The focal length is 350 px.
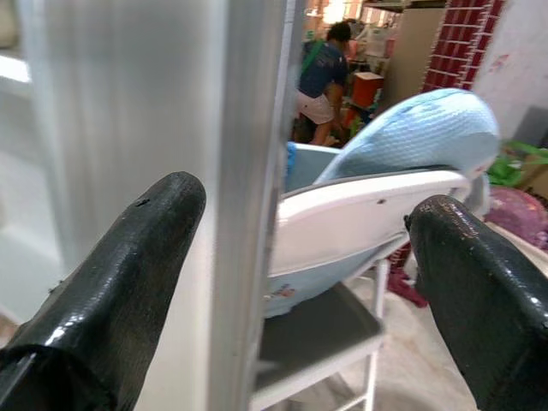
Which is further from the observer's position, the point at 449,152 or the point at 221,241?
the point at 449,152

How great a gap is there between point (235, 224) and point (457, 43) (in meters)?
1.211

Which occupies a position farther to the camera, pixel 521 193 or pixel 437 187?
pixel 521 193

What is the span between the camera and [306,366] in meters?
0.522

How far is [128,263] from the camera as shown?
2.50 inches

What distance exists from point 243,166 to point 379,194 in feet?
0.685

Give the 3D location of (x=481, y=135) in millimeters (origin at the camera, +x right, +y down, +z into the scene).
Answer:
(252, -78, 424)

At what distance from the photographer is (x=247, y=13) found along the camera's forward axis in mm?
147

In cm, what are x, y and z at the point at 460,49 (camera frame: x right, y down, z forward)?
(58.7, -47.8, 110.4)

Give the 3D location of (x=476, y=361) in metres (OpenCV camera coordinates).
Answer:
(0.041, 0.033, 0.071)

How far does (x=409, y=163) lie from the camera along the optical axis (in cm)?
41.7

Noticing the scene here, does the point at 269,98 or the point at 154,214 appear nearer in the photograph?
the point at 154,214

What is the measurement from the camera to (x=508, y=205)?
1017 millimetres

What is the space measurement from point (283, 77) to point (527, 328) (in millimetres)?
140

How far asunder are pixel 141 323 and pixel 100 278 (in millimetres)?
12

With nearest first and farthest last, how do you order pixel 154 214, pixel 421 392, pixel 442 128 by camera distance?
pixel 154 214 → pixel 442 128 → pixel 421 392

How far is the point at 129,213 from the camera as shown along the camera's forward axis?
0.075 metres

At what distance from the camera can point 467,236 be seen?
0.254ft

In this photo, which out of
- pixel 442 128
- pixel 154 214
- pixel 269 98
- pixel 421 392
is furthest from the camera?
pixel 421 392

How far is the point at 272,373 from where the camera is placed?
495mm

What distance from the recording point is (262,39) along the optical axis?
0.498 ft

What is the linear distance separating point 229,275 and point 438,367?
1052 mm

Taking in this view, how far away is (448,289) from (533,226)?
1127 mm
